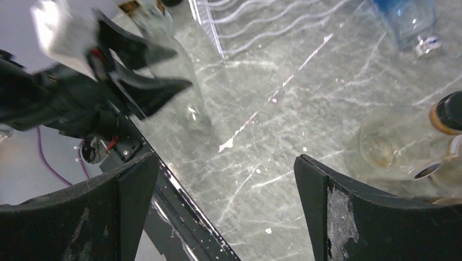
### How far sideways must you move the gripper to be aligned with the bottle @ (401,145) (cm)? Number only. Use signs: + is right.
27.6

